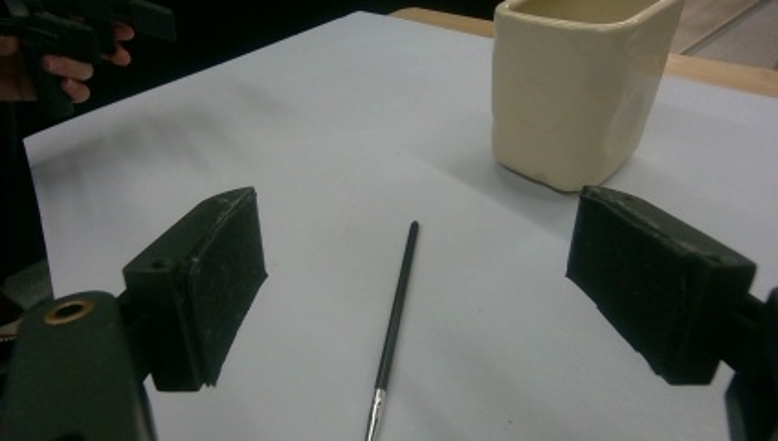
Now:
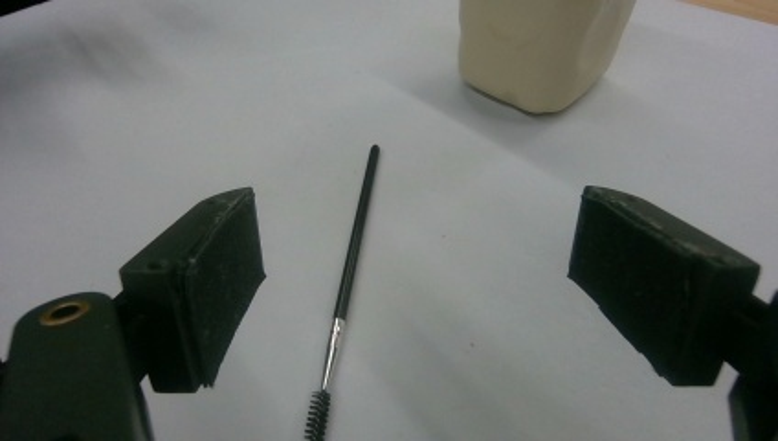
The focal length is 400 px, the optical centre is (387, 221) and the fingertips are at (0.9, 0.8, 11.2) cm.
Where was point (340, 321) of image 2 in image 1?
[381, 392]
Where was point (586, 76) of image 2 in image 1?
[614, 157]
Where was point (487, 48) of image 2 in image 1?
[518, 134]
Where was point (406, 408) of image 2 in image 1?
out of view
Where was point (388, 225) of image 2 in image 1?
[426, 298]
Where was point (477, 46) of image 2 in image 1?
[510, 132]
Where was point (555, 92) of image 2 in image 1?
[585, 171]
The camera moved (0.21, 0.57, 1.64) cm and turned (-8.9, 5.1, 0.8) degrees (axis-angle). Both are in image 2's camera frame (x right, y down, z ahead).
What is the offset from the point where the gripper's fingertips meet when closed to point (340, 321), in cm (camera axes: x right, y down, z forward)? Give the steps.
Same point in image 1: (381, 392)
Lens distortion: small
Without the rotation = (381, 392) rotated by (8.9, -5.1, -0.8) degrees = (348, 323)
Shift in x = 348 - 340 = 8 px, too small to triangulate
Depth: about 17.4 cm
Right of the camera = (x - centre x) * depth / focal length = (340 - 387) * 17.4 / 400 = -2.0 cm
Down from the camera = (y - centre y) * depth / focal length = (321 - 221) * 17.4 / 400 = 4.3 cm
From the fingertips = (right, down, depth) - fingertips = (-2.0, 4.3, 17.4) - (0.9, 0.8, 11.2) = (-2.9, 3.5, 6.2) cm
Between the fingers? no
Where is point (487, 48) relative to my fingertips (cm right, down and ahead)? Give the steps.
Same point in image 1: (518, 134)
Lens distortion: small
Without the rotation = (518, 134) rotated by (8.9, -5.1, -0.8) degrees = (483, 68)
Shift in y = 68 - 48 = 20 px
Pixels from centre = 68 - 221 = -153 px
Depth = (focal length * move down - pixels from centre * move ahead) / shift = (400 * 0.57 - (-153) * 1.64) / 20 = (228 - (-250.92)) / 20 = 478.92 / 20 = 23.9 cm
Right of the camera = (x - centre x) * depth / focal length = (487 - 387) * 23.9 / 400 = 6.0 cm
Down from the camera = (y - centre y) * depth / focal length = (48 - 221) * 23.9 / 400 = -10.3 cm
From the fingertips = (right, down, depth) - fingertips = (6.0, -10.3, 23.9) - (0.9, 0.8, 11.2) = (5.1, -11.1, 12.7) cm
Between the fingers? no
